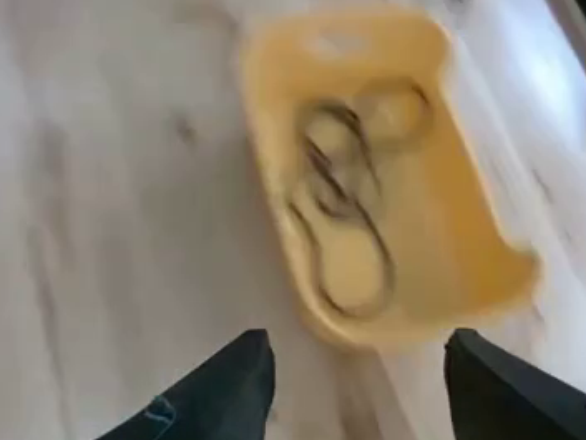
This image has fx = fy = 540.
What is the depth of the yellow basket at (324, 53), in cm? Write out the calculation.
Physical span ≈ 15.9 cm
Opposite edges: (323, 12), (437, 331)
Apparent span = sqrt((437 - 323)^2 + (331 - 12)^2) = 339 px
Depth = focal length * physical span / apparent span = 540 * 15.9 / 339 = 25.3 cm
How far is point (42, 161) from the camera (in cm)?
26.3
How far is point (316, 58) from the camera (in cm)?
26.6
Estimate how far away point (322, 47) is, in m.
0.261
